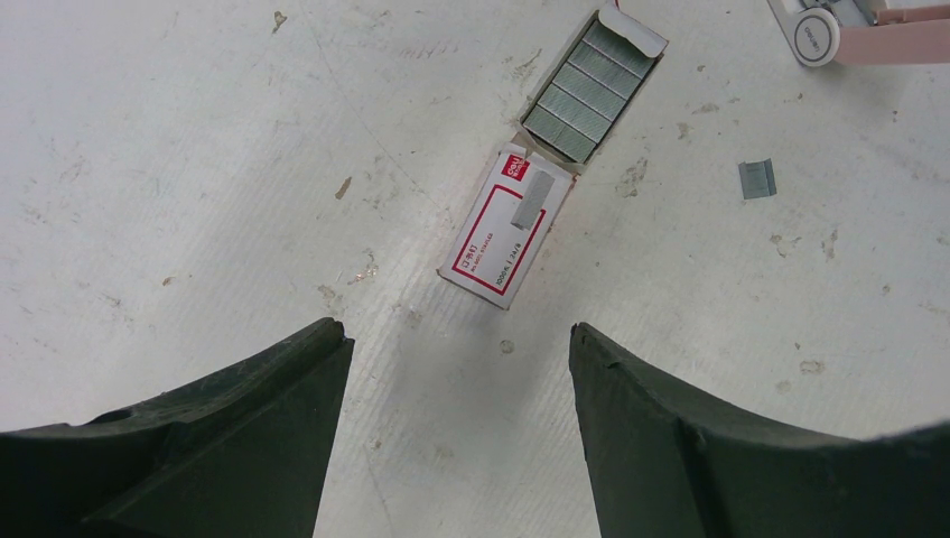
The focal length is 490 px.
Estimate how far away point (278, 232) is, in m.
0.24
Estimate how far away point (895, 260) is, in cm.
23.0
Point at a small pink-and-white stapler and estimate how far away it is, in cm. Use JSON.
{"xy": [853, 33], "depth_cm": 21.0}
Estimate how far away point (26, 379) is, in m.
0.23
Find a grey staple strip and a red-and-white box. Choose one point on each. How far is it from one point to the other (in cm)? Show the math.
Grey staple strip: pixel (542, 182), depth ≈ 21.4 cm
Red-and-white box: pixel (493, 252), depth ≈ 21.0 cm
Gap in the image plane ≈ 3.8 cm
Depth gap = 21.4 - 21.0 = 0.4 cm
Distance = √(gap in the image plane² + depth gap²) = √(3.8² + 0.4²) = 3.8 cm
